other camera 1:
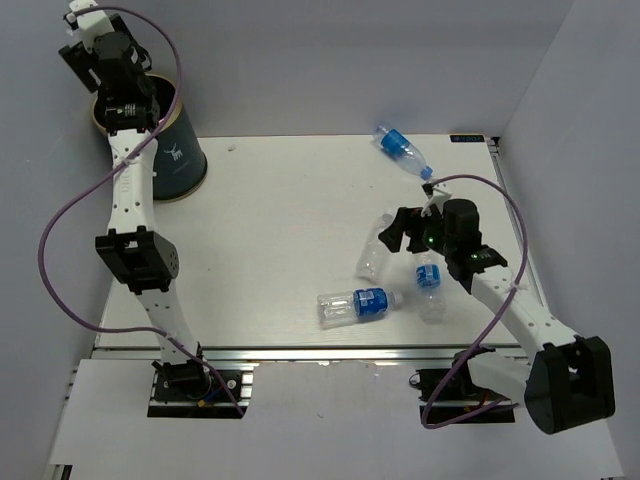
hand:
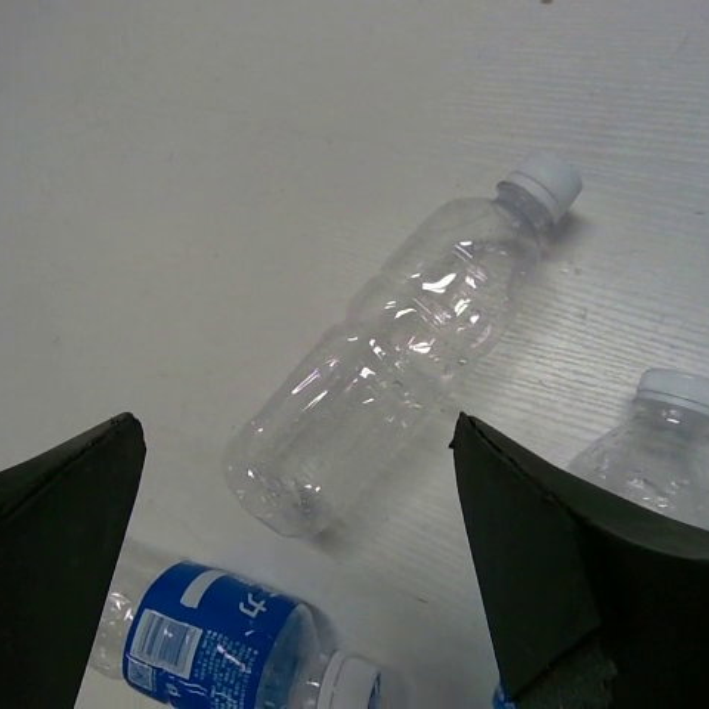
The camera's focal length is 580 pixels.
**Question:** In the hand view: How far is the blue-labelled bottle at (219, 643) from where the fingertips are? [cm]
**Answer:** Approx. 15.7 cm.

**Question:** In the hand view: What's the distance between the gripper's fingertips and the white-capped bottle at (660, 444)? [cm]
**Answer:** Approx. 16.1 cm.

